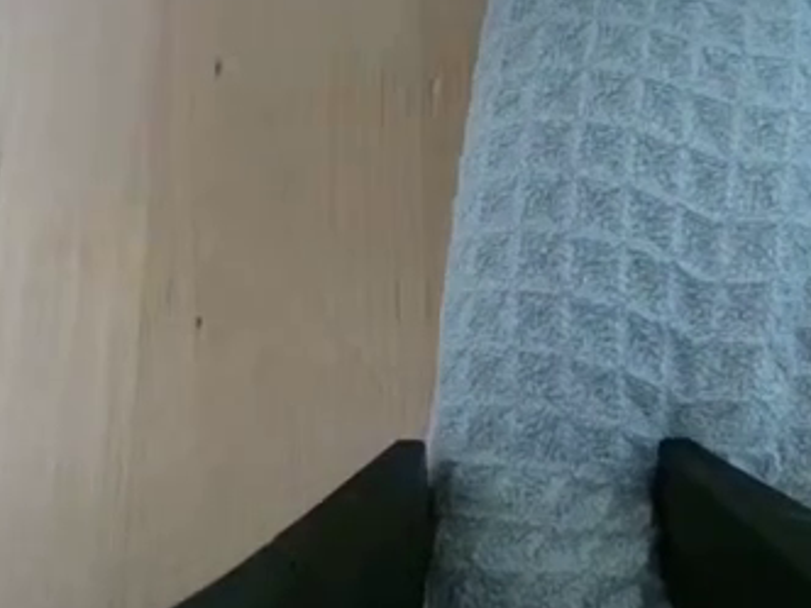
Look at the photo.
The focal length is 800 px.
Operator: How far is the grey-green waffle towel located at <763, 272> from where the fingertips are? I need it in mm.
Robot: 45 mm
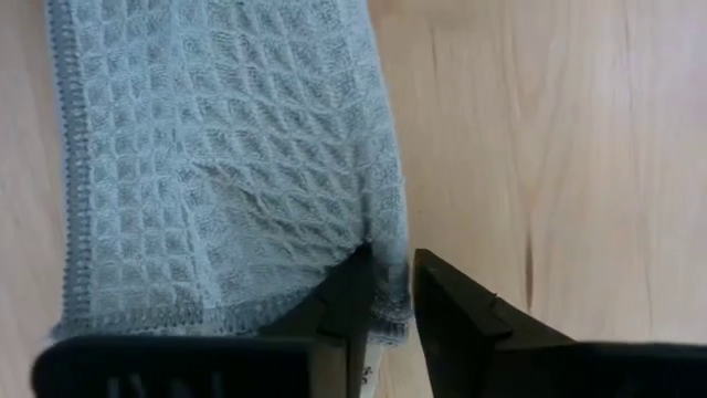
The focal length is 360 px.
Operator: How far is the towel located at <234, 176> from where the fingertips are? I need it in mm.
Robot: 52 mm
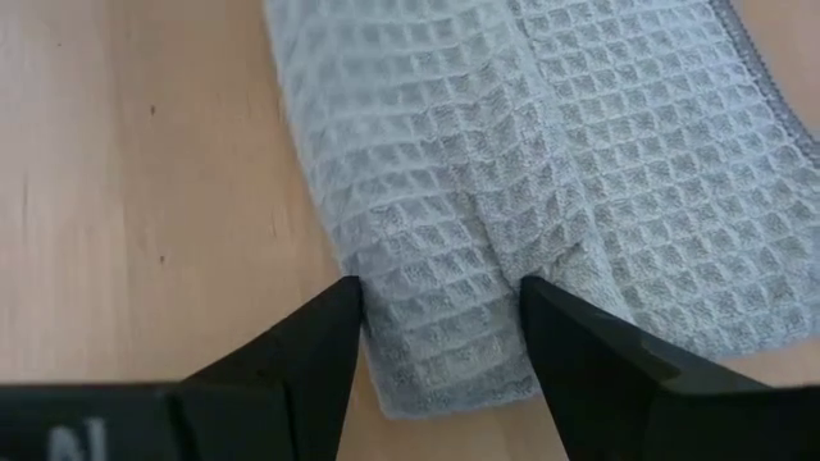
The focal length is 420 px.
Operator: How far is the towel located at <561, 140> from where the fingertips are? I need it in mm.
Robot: 53 mm
